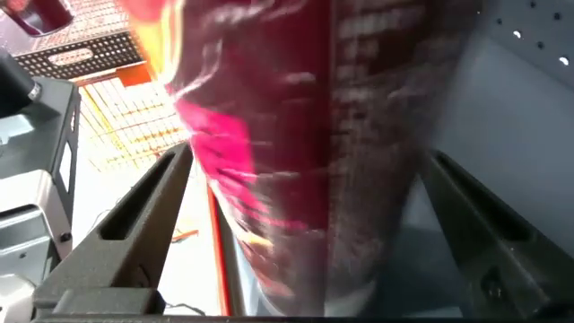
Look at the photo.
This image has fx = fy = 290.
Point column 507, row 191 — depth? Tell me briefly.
Measured from the camera, point column 507, row 191 is 18.8 centimetres away.
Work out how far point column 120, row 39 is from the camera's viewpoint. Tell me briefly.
Point column 120, row 39 has a depth from the camera of 53.6 centimetres.
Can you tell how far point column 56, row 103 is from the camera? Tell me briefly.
The camera is separated from point column 56, row 103 by 41.6 centimetres.
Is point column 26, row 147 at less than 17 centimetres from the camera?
No
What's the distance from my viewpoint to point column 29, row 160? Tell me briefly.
Looking through the camera, point column 29, row 160 is about 34.8 centimetres away.
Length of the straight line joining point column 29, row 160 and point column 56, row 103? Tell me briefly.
The distance of point column 29, row 160 from point column 56, row 103 is about 10.8 centimetres.
